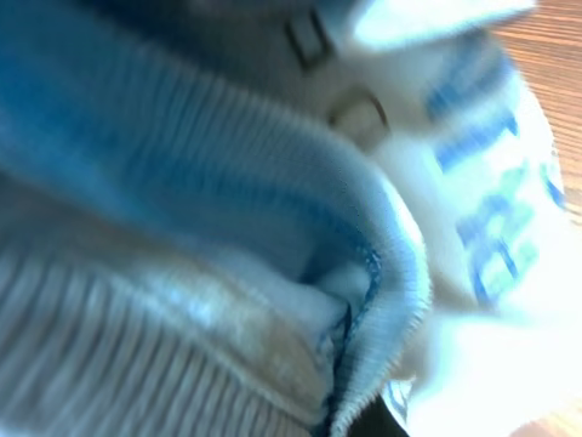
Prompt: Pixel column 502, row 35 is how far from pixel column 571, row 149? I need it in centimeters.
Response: 12.0 cm.

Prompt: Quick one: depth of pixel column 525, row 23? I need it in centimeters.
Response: 31.2 cm.

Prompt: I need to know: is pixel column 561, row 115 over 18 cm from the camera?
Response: Yes.

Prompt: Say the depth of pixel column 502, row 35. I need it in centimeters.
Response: 31.9 cm.

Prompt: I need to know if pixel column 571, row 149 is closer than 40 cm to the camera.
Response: Yes.

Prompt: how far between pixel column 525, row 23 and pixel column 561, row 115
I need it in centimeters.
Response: 9.3 cm.

